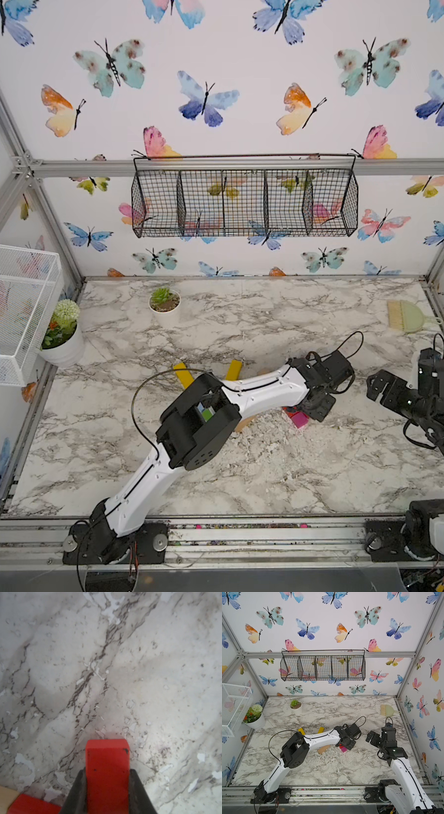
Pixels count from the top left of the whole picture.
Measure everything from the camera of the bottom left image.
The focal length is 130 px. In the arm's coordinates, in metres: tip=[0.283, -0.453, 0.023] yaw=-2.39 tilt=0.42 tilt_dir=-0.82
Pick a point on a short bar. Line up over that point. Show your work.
Short bar: pixel (107, 764)
Going straight down, the gripper lands at: (103, 774)
Gap right in the picture ~ 0.002 m
Gap up in the picture ~ 0.014 m
Picture right, in the arm's axes = (cos(yaw), sin(yaw)) = (cos(-2.39), sin(-2.39)) = (-0.731, -0.683)
Picture up, in the arm's axes = (-sin(yaw), cos(yaw)) = (0.683, -0.731)
Move = gap right * picture right + gap up * picture up = 0.002 * (-0.731, -0.683) + 0.014 * (0.683, -0.731) = (0.008, -0.012) m
New position = tip + move = (0.283, -0.453) + (0.008, -0.012) = (0.291, -0.465) m
Length of the move = sqrt(0.008**2 + (-0.012)**2) = 0.014 m
Lined up before the move (within 0.02 m)? 0.014 < 0.02, so yes
